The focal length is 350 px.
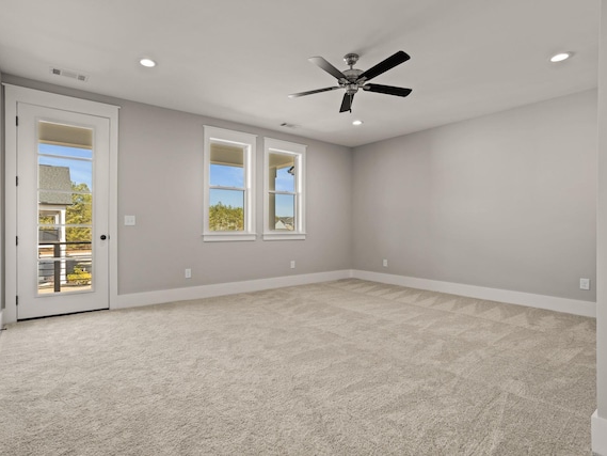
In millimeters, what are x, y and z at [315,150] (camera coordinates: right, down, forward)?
(223, -1493, 6697)

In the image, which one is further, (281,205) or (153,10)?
(281,205)

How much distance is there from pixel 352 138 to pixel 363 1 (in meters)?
3.98

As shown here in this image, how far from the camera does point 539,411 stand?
80.0 inches

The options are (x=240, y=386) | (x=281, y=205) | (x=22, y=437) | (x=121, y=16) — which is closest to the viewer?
(x=22, y=437)

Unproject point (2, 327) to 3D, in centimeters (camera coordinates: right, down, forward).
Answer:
(-315, 104, 359)

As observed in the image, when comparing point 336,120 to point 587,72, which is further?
point 336,120

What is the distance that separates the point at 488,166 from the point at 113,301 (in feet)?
18.1

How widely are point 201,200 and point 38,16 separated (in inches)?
111

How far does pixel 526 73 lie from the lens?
12.4 ft

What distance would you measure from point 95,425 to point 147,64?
10.7 feet

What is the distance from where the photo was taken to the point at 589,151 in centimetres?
427

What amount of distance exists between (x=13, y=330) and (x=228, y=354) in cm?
241

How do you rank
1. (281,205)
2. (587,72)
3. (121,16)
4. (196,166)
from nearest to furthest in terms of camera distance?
(121,16) < (587,72) < (196,166) < (281,205)

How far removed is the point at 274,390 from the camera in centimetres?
226

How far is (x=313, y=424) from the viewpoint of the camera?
1870 mm

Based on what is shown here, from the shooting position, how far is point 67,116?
4.15m

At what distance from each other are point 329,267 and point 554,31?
4.91 meters

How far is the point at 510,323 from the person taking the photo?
3910 mm

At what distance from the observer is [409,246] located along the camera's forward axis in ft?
20.4

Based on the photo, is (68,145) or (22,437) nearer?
(22,437)

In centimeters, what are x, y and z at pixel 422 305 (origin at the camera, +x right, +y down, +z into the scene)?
(160, 104, 471)

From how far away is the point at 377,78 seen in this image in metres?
3.92
